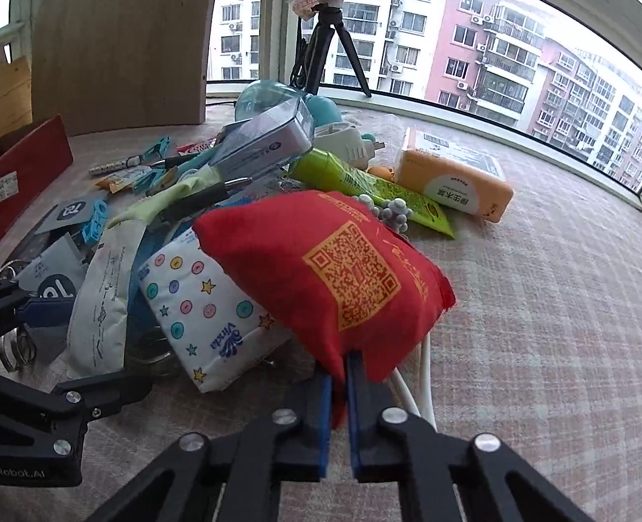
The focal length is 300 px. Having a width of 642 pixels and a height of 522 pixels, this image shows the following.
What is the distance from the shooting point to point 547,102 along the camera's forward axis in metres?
0.385

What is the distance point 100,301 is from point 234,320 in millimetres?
76

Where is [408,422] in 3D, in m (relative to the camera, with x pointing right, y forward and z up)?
(0.024, 0.072, -0.044)

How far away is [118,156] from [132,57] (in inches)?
7.44

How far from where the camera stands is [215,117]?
0.421 metres

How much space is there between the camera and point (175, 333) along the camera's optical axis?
0.125 m

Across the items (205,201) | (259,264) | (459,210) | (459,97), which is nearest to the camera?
(259,264)

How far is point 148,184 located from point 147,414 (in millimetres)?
237

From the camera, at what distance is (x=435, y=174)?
0.243 m

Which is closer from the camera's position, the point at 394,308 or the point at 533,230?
the point at 394,308

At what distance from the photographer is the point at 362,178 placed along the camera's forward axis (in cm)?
22.4

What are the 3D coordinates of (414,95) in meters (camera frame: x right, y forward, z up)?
(0.160, 0.460, 0.297)

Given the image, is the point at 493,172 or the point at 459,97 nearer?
the point at 493,172

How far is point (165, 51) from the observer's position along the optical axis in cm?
33.2

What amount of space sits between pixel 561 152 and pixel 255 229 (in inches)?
25.24

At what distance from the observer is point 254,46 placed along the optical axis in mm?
445

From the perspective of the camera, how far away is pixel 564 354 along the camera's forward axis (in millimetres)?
167
